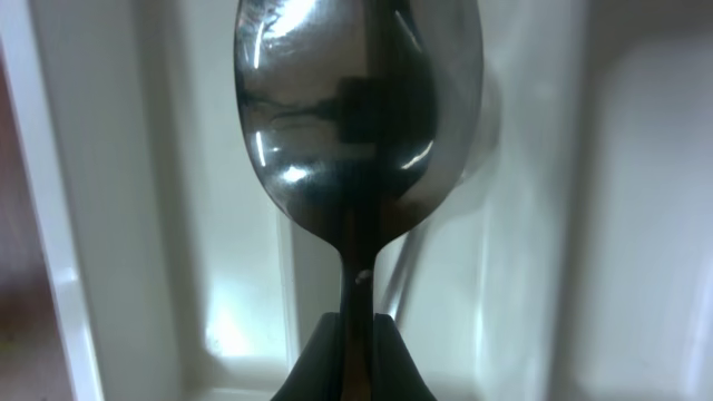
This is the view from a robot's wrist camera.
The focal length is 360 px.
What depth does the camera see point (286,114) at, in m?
Looks like 0.085m.

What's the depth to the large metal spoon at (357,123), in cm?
The large metal spoon at (357,123) sits about 8.4cm away.

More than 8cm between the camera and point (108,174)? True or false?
True

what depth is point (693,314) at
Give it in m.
I'd estimate 0.178m.

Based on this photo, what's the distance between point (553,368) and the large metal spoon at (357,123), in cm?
Best guess: 18.9cm.

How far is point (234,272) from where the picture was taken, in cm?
Looks like 20.7cm.

